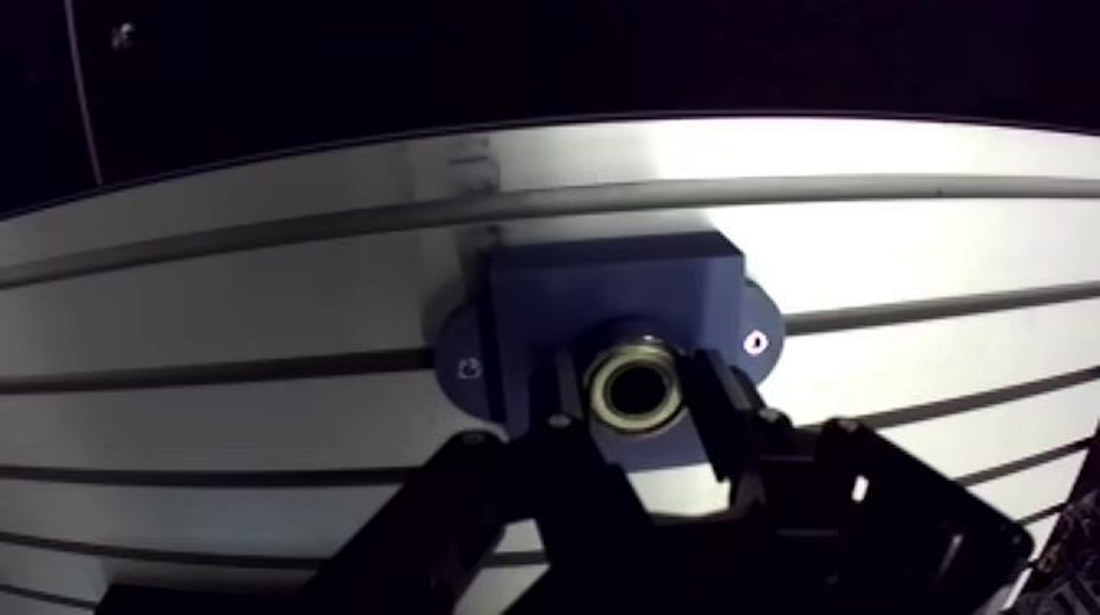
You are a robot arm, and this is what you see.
* **the shiny round metal bearing grasp width:** 26 mm
* **depth to the shiny round metal bearing:** 180 mm
